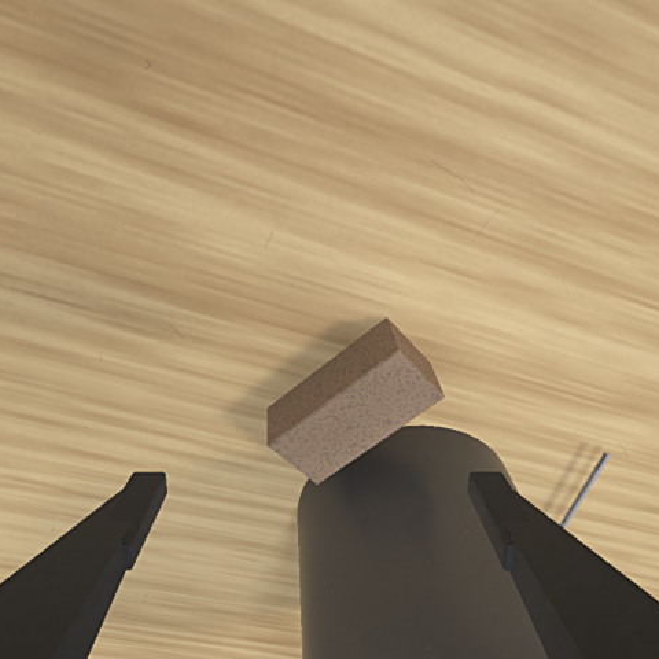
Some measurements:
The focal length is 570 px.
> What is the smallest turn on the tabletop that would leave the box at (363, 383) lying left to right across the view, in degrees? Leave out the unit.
40
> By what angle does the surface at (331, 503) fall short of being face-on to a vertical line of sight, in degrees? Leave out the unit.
89
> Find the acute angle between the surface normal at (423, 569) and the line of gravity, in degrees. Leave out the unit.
89
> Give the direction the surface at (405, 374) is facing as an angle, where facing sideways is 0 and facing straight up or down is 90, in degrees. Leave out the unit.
90
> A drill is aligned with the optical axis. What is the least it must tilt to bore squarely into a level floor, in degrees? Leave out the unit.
31
